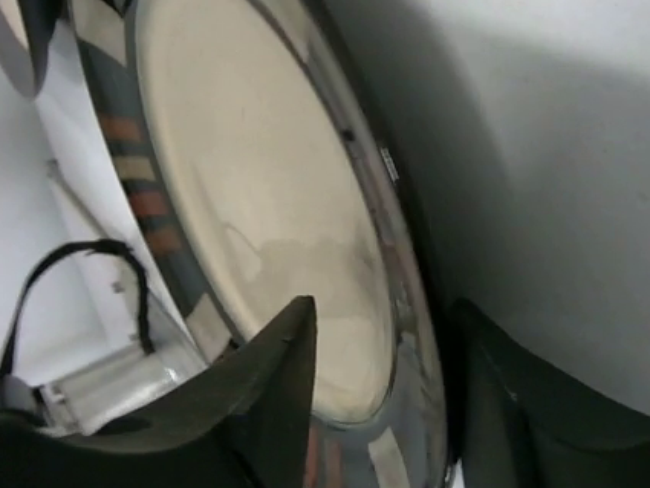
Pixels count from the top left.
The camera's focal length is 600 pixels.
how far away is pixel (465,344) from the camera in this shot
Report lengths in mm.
about 117 mm

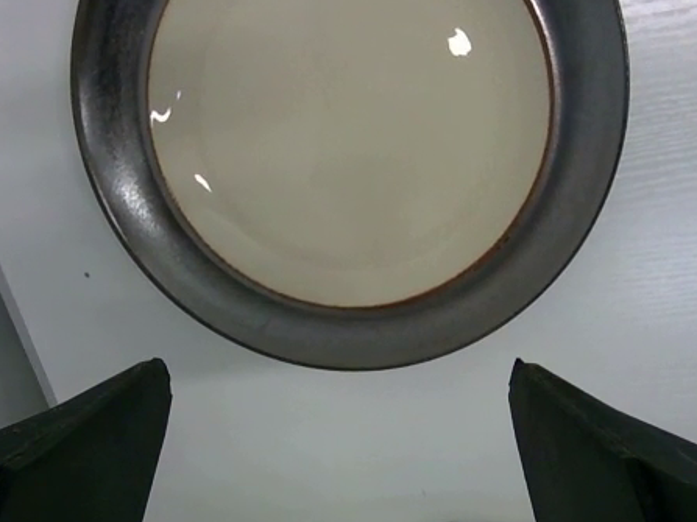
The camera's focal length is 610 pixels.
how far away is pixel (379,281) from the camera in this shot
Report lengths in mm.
about 284 mm

